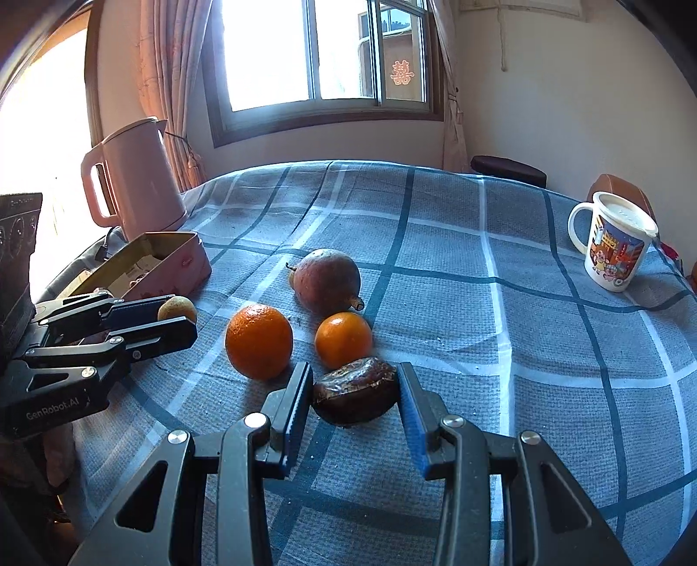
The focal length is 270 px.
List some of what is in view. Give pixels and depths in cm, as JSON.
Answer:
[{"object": "dark wrinkled fruit", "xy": [355, 396], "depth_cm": 9.7}, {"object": "round purple fruit", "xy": [327, 282], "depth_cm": 18.0}]

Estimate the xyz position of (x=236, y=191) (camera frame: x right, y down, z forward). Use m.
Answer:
(-0.202, -0.190, 0.412)

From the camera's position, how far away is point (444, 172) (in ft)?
1.12

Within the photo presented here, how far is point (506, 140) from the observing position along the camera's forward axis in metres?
1.70

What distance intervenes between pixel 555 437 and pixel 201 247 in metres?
0.35

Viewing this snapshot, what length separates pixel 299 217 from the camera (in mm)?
346

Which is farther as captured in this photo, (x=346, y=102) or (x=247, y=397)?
(x=346, y=102)

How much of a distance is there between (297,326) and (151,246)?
28.8 cm

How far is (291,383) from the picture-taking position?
0.325 feet

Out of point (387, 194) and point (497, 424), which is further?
point (387, 194)

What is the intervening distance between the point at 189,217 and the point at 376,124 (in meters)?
1.46

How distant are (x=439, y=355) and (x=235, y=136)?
1253mm

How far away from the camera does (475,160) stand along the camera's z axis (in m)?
1.61

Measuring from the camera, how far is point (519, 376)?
0.15 m

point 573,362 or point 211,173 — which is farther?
point 211,173

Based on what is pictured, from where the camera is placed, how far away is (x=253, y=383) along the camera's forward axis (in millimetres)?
163

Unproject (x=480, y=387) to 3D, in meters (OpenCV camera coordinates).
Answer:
(0.081, 0.055, 0.149)

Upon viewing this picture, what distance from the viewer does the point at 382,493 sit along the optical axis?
0.350 ft
